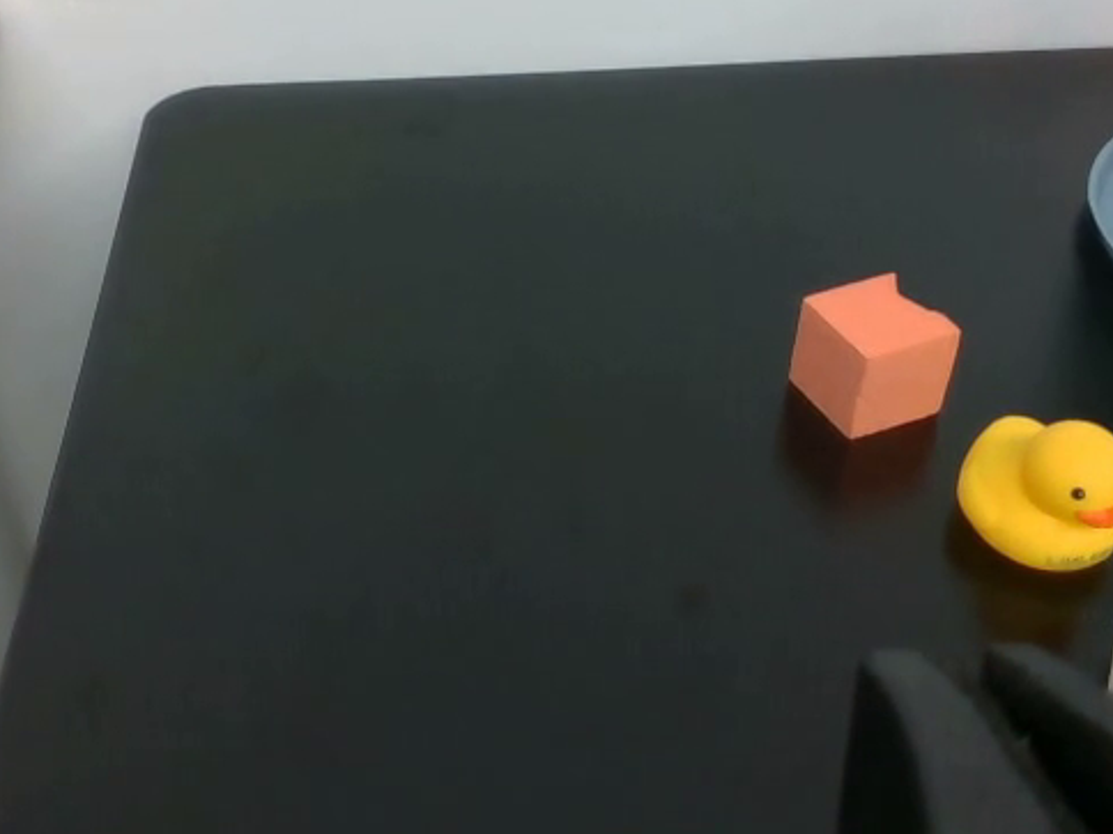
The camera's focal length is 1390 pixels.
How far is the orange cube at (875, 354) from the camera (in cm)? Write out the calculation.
Actual size ≈ 5.9 cm
Edges: (793, 378), (958, 330)
Size in the image = √((958 - 793)² + (378 - 330)²) = 172 px
Distance = focal length · actual size / size in the image = 1390 · 5.9 / 172 = 47.7 cm
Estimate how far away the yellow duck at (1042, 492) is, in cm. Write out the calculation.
Actual size ≈ 4.4 cm
Edges: (1037, 567), (1048, 425)
Size in the image = √((1048 - 1037)² + (567 - 425)²) = 142 px
Distance = focal length · actual size / size in the image = 1390 · 4.4 / 142 = 43.1 cm
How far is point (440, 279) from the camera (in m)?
0.572
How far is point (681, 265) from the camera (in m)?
0.576
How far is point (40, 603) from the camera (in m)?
0.437
